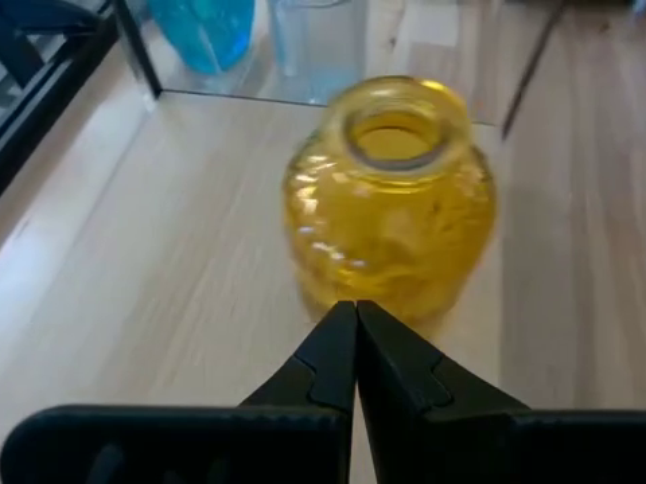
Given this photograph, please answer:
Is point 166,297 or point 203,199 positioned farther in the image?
point 203,199

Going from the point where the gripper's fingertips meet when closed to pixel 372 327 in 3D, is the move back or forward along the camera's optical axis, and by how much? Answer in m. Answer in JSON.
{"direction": "back", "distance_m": 0.022}

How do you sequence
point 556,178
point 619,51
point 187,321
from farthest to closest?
point 619,51 > point 556,178 > point 187,321

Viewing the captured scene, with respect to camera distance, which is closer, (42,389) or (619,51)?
(42,389)

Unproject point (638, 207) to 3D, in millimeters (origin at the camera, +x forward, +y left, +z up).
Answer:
(256, -186, 20)

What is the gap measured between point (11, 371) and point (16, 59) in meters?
0.275

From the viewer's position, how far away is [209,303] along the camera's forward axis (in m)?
0.200

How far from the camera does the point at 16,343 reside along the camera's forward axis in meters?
0.227

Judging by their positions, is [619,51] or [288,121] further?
[619,51]

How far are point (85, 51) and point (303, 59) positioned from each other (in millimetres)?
195

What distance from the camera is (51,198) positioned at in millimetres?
280

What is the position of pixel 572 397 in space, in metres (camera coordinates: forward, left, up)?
(0.203, -0.117, -0.073)

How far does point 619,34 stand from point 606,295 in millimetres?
234

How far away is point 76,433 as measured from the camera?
3.4 cm

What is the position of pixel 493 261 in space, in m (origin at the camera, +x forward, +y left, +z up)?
(0.242, -0.094, -0.011)

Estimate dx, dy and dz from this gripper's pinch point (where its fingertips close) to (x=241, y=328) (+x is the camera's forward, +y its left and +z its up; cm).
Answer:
(8.2, 4.5, -1.8)

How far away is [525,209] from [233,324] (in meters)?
0.182

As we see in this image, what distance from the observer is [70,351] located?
0.201 metres

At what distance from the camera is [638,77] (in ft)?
1.029

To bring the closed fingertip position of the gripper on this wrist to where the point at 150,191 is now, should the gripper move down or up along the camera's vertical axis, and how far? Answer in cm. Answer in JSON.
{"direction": "up", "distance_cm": 4.9}

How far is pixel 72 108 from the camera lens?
1.065ft

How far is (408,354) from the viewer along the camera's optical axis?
76 mm

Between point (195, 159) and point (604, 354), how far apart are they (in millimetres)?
244

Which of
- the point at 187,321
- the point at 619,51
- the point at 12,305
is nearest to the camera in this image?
the point at 187,321

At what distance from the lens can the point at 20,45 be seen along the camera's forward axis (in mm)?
348

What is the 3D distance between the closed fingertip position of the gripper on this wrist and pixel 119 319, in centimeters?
13.8

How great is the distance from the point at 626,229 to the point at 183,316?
0.807 ft
